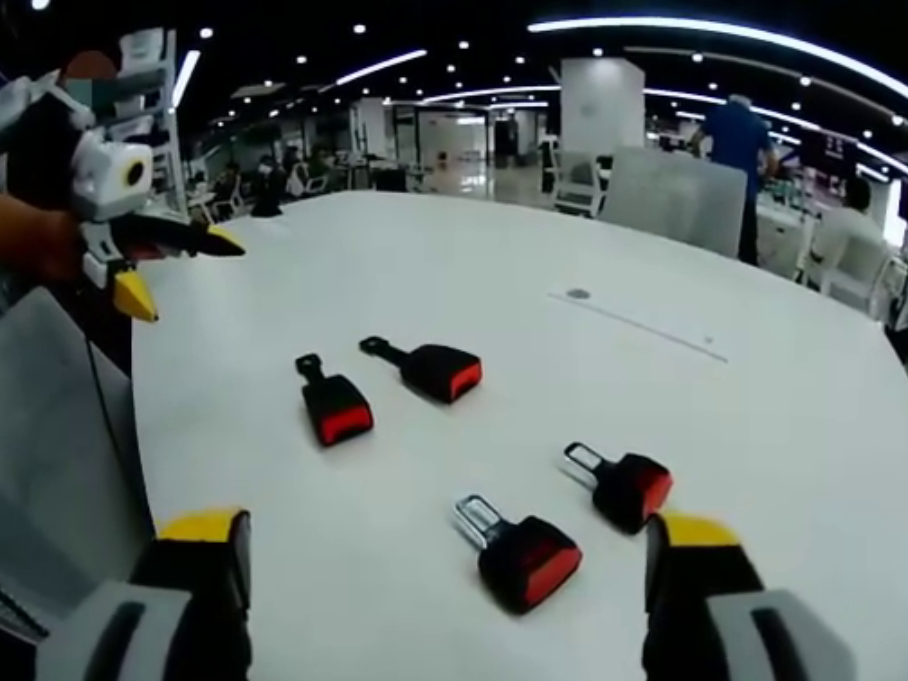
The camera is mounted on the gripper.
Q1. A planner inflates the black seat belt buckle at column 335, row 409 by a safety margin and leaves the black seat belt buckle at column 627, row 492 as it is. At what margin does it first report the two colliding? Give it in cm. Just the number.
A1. 15

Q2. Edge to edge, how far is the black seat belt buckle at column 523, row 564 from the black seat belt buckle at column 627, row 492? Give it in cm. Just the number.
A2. 5

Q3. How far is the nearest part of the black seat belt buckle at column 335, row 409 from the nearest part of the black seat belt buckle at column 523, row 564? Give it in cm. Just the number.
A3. 10

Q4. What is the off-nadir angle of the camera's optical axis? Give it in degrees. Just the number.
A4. 60

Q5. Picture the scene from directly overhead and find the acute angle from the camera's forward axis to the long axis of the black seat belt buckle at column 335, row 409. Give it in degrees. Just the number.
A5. 37

